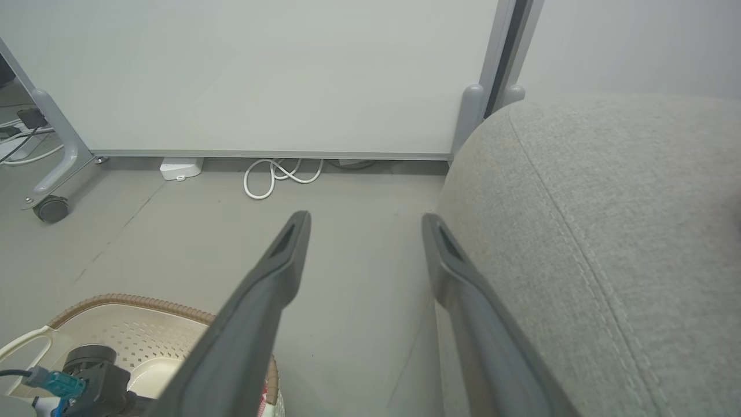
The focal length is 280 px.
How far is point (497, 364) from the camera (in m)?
0.058
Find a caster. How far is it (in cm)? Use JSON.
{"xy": [51, 209], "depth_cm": 60.4}
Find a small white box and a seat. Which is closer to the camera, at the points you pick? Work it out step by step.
Small white box: at (180, 168), depth ~ 71.5 cm
Seat: at (608, 231), depth ~ 14.6 cm
Compare the depths: 14.6 < 71.5
Answer: seat
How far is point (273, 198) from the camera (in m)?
0.670
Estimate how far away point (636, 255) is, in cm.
13.2
